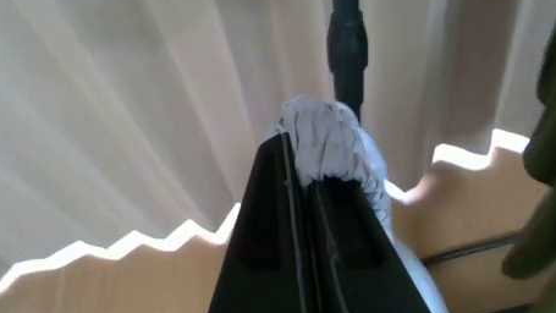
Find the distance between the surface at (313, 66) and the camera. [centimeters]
71.4 cm.
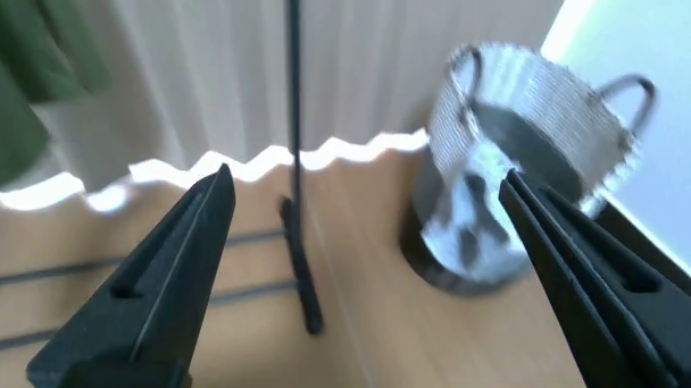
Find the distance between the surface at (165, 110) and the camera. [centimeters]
89.6 cm.
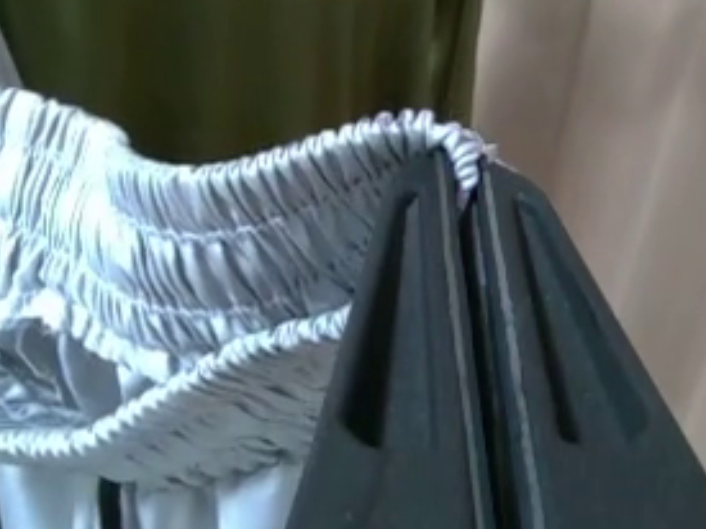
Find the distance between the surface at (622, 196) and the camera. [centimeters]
75.6 cm.
